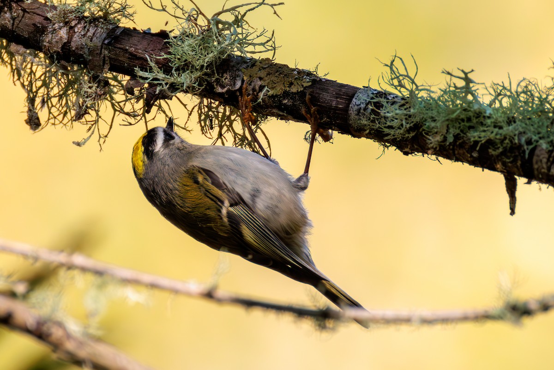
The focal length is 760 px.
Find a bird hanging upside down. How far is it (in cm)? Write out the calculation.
Location: (231, 205)
Edge pixels: (136, 141), (366, 324)
Span in the image = sqrt((366 - 136)^2 + (324 - 141)^2) = 294 px
Actual span: about 8.8 cm
Depth = focal length * actual span / span in the image = 760 * 8.8 / 294 = 22.7 cm
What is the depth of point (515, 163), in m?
0.169
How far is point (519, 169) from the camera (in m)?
0.169
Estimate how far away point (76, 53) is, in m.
0.208
